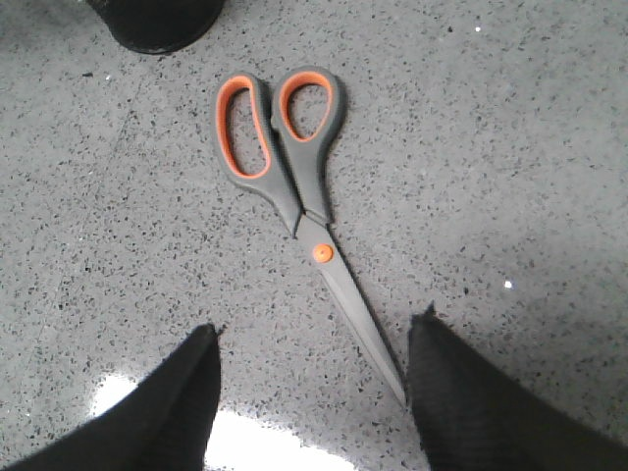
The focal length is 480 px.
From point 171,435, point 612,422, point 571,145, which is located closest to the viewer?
point 171,435

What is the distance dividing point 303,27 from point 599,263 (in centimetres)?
21.1

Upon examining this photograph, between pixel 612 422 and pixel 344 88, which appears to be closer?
pixel 612 422

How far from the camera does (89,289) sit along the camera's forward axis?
0.268m

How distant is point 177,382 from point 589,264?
208 mm

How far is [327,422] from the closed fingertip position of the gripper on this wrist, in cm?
12.5

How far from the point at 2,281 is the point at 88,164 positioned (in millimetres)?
82

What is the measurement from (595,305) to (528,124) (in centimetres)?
9.7

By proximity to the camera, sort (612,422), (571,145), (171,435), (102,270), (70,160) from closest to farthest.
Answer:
(171,435) < (612,422) < (571,145) < (102,270) < (70,160)

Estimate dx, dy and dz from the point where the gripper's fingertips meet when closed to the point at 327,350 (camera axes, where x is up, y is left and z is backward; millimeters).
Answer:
(-30, -4, -119)

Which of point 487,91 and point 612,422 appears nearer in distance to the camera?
point 612,422

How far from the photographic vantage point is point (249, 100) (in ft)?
0.952

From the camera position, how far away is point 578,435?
0.067m

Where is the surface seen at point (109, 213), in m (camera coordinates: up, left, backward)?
(0.007, 0.121, -0.281)

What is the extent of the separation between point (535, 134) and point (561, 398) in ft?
0.423

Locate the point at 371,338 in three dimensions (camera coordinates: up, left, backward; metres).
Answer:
(-0.054, -0.026, -0.231)

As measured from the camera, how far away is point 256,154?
278 millimetres

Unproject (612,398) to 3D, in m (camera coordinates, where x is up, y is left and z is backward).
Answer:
(-0.075, -0.127, -0.208)

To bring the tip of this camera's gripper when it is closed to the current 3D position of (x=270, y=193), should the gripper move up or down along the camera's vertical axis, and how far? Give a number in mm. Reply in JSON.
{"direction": "up", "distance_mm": 49}

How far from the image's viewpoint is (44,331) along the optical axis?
0.870 feet

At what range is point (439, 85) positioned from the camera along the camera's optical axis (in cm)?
27.0

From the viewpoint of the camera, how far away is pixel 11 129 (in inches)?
12.31

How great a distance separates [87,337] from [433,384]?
8.70 inches

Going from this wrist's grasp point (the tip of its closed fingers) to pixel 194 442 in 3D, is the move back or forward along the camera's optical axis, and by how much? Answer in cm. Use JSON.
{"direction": "back", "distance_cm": 2.7}

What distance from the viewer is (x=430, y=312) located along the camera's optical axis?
233 mm

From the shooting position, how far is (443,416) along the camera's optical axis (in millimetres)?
93

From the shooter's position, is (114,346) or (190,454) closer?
(190,454)
